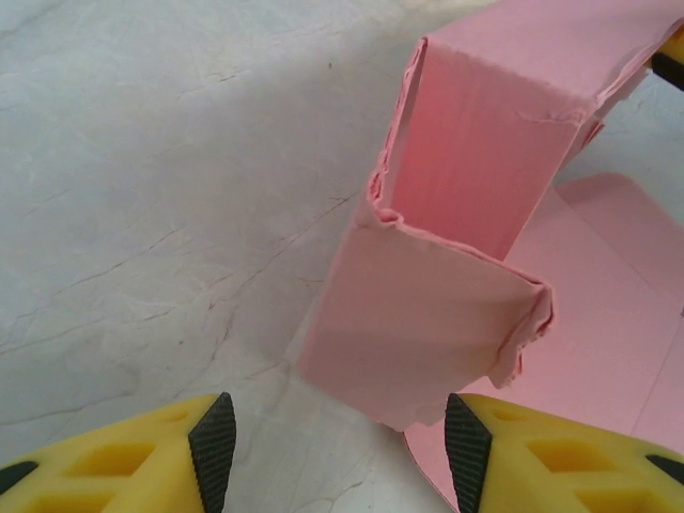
Q1. How much distance separates the camera from the spot at (404, 21) (centimeters)? Leave out the unit.
A1. 25.6

Q2. The spot at (438, 438) — depth (centimeters)? Leave out the unit.
A2. 16.0

Q3. Depth reading at the spot at (142, 216) (centimeters)? Leave out the unit.
A3. 15.8

Q4. Which one is deeper in the image, the spot at (313, 144) or the spot at (125, 283)?
A4. spot at (313, 144)

